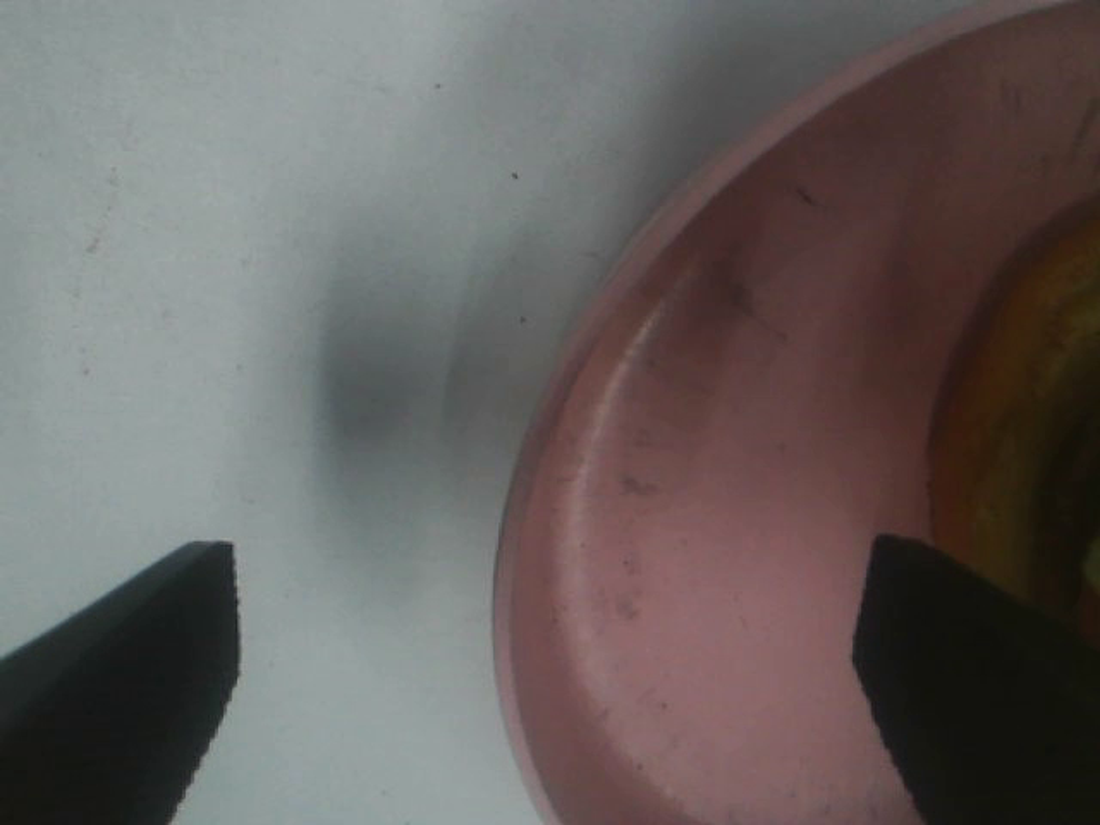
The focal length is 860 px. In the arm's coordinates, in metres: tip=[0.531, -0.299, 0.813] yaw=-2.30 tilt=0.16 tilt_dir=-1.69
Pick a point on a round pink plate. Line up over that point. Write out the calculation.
Round pink plate: pixel (722, 518)
Going straight down, the gripper lands at: (527, 519)
Error right in the image ≈ 0.035 m
Error up in the image ≈ -0.002 m
Image right, in the arm's axes = (cos(yaw), sin(yaw)) = (cos(-2.30), sin(-2.30)) = (-0.666, -0.746)
Image up, in the arm's axes = (-sin(yaw), cos(yaw)) = (0.746, -0.666)
Move = error right * image right + error up * image up = 0.035 * (-0.666, -0.746) + (-0.002) * (0.746, -0.666) = (-0.025, -0.025) m
New position = tip + move = (0.531, -0.299) + (-0.025, -0.025) = (0.506, -0.324) m
Length of the move = sqrt((-0.025)^2 + (-0.025)^2) = 0.035 m
Lined up already (within 0.02 m)? 0.035 >= 0.02, so no
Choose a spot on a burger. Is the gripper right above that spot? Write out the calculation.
Burger: pixel (1032, 432)
Going straight down, the gripper lands at: (527, 519)
Error right in the image ≈ 0.086 m
Error up in the image ≈ 0.015 m
Image right, in the arm's axes = (cos(yaw), sin(yaw)) = (cos(-2.30), sin(-2.30)) = (-0.666, -0.746)
Image up, in the arm's axes = (-sin(yaw), cos(yaw)) = (0.746, -0.666)
Move = error right * image right + error up * image up = 0.086 * (-0.666, -0.746) + 0.015 * (0.746, -0.666) = (-0.046, -0.074) m
New position = tip + move = (0.531, -0.299) + (-0.046, -0.074) = (0.485, -0.373) m
Length of the move = sqrt((-0.046)^2 + (-0.074)^2) = 0.087 m
Lined up (within 0.02 m)? 0.087 >= 0.02, so no
